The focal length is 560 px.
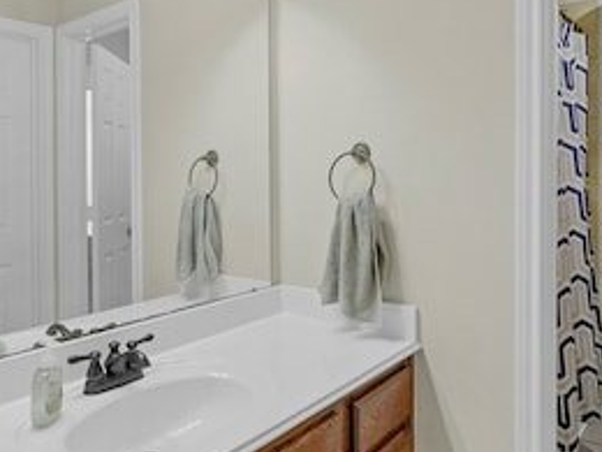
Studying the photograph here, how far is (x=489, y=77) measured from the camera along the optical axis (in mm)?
1476

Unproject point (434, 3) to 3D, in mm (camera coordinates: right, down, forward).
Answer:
(381, -641, 1553)

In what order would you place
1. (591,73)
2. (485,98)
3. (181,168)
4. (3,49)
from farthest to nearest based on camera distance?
1. (591,73)
2. (181,168)
3. (485,98)
4. (3,49)

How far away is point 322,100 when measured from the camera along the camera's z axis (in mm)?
1825

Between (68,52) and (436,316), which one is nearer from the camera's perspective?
(68,52)

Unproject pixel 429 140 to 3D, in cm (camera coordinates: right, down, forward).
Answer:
(37, -26, 160)

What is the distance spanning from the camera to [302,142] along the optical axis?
1.89m

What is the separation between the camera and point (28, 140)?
4.37 feet

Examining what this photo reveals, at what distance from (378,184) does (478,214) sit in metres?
0.32

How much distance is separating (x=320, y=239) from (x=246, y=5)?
2.69 feet

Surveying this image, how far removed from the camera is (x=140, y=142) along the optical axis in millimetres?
1639

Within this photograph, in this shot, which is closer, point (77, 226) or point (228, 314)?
point (77, 226)

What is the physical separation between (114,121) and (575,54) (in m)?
2.03

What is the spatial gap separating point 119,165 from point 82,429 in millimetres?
697

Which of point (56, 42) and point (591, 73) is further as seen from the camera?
point (591, 73)

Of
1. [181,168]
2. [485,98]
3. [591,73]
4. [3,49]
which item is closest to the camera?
[3,49]

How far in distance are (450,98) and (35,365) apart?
4.07 feet

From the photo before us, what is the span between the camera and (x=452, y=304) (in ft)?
5.30

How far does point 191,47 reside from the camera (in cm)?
172

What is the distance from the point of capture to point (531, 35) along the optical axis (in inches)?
54.4

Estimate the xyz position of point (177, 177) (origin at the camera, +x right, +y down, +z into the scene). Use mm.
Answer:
(-381, -162, 1746)

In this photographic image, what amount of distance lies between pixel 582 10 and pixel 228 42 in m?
2.00

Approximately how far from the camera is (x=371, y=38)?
1.69m
